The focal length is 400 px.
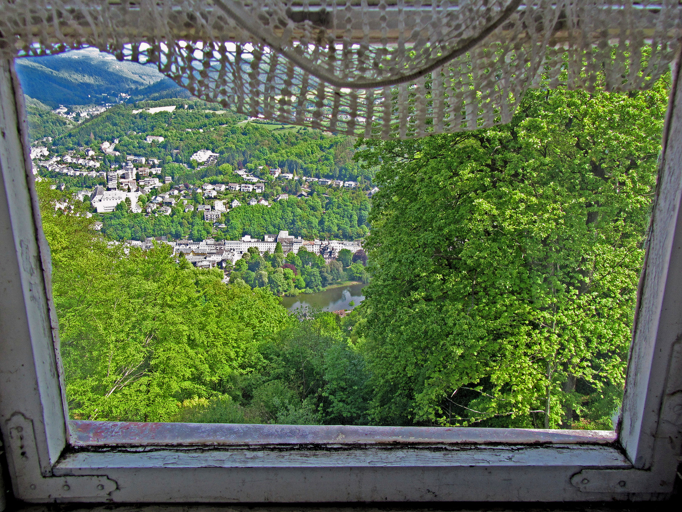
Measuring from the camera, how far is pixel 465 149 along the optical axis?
4.28 meters

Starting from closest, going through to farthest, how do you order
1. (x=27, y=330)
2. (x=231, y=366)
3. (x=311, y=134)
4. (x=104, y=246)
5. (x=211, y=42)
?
(x=211, y=42) < (x=27, y=330) < (x=311, y=134) < (x=104, y=246) < (x=231, y=366)

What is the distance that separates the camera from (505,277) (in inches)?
159

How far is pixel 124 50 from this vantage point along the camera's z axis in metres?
0.47

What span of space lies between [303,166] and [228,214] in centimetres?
164

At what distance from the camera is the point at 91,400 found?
5304 millimetres

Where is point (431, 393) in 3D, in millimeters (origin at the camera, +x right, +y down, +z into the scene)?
(954, 1455, 4214)

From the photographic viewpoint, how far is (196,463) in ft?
2.29

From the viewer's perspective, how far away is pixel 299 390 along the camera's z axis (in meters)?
5.57

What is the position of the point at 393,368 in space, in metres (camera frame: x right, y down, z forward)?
(0.61, 1.30, 4.63)

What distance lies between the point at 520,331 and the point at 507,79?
419 centimetres

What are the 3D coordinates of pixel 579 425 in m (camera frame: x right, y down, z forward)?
(2.55, 1.82, 4.27)

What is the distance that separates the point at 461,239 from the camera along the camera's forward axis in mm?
4655

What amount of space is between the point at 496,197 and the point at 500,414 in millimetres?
2263

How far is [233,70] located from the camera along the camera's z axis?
0.47m

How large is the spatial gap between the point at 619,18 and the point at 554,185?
12.3 feet

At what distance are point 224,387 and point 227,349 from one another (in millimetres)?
982

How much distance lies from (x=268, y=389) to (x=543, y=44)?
5.48 metres

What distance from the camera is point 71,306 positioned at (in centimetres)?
521

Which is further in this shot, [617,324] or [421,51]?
[617,324]

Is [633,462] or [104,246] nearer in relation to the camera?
[633,462]

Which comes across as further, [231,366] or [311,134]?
[231,366]

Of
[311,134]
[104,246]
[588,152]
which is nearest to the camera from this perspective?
[311,134]
